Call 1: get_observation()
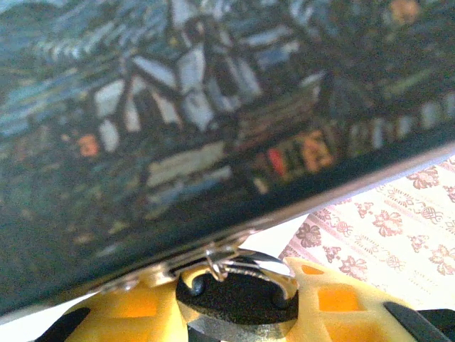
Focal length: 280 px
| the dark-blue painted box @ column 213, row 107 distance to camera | 49 millimeters |
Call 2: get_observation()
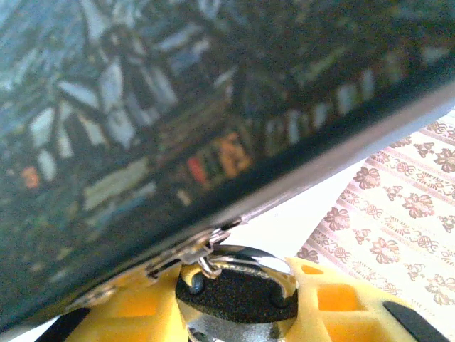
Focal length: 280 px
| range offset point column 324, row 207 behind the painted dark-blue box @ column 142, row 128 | 634 millimeters |
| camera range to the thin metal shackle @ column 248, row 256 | 73 millimeters |
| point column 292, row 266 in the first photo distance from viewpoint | 85 millimeters |
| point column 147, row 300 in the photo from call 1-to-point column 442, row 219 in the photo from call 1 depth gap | 547 millimeters |
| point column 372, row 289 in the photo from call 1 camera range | 69 millimeters |
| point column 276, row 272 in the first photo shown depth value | 76 millimeters |
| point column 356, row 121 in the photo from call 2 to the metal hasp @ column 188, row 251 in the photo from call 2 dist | 39 millimeters |
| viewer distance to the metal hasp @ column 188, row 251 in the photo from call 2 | 57 millimeters |
